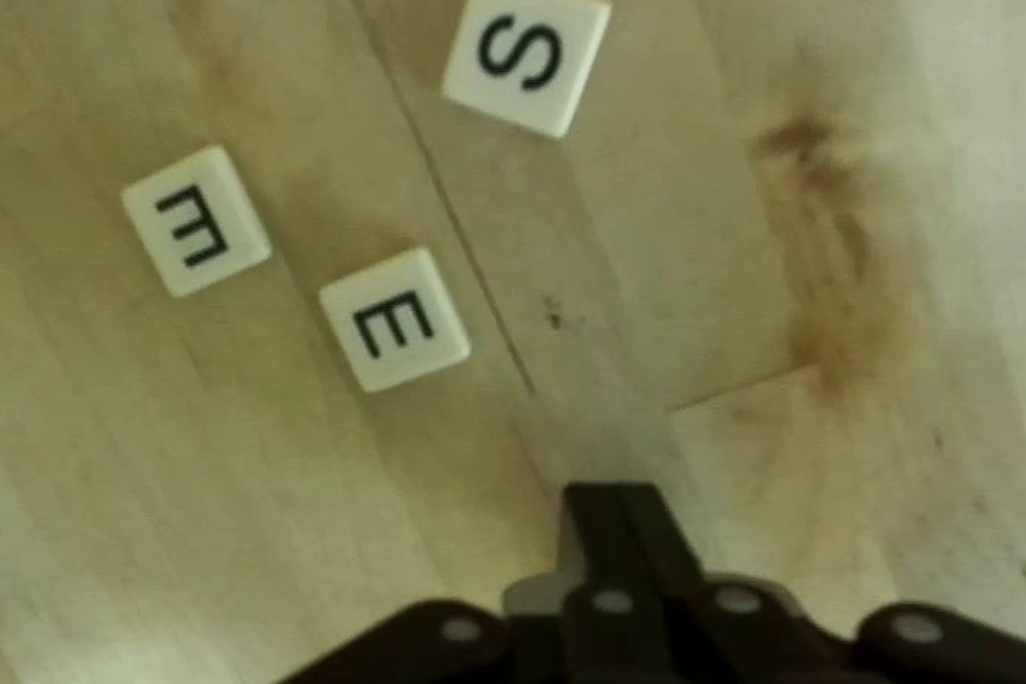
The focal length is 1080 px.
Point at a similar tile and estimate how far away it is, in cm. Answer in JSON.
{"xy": [196, 223], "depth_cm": 16.8}
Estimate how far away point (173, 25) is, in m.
0.16
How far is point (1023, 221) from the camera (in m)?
0.15
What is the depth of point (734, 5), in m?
0.14
